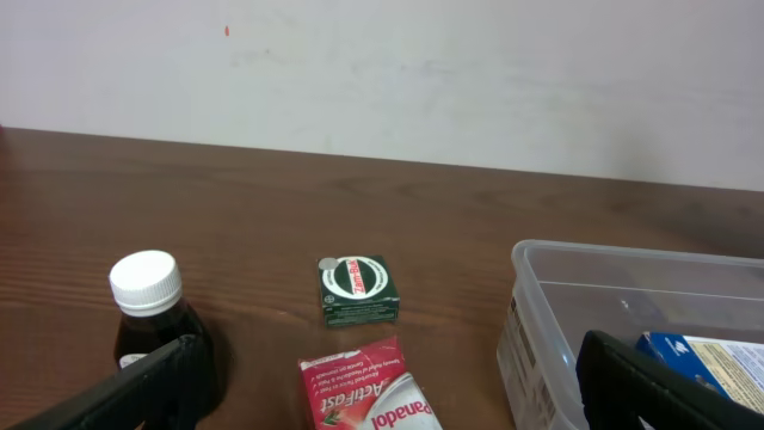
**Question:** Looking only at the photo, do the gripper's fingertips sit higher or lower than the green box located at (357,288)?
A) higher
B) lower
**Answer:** B

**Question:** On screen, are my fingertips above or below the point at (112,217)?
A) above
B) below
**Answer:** B

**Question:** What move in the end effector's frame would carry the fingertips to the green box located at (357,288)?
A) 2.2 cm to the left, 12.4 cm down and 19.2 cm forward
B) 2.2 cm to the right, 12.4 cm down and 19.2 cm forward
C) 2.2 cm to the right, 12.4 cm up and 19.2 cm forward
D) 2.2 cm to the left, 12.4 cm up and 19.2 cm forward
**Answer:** A

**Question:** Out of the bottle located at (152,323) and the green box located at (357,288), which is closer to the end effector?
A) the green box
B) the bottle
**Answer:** B

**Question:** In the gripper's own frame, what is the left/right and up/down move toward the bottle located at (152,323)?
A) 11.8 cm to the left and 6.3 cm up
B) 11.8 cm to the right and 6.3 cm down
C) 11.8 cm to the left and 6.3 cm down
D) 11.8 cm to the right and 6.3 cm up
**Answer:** C

